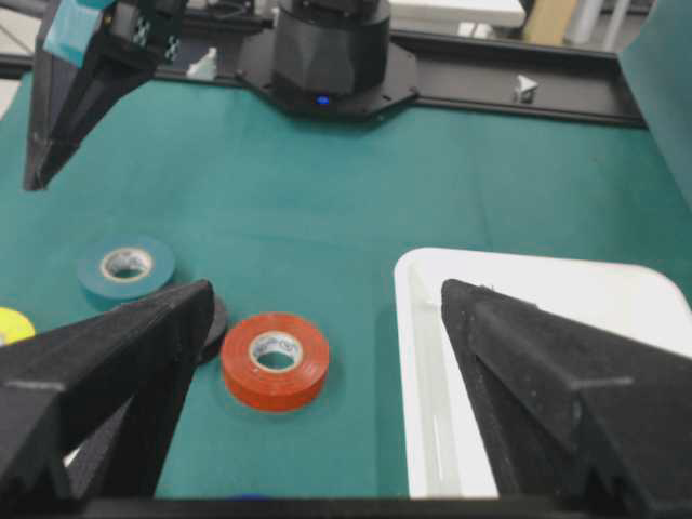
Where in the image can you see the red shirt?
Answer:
Not found
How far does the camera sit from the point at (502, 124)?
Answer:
76.3 centimeters
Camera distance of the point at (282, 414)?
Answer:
45.4 centimeters
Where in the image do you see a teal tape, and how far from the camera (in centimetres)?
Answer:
(127, 266), 53.6 centimeters
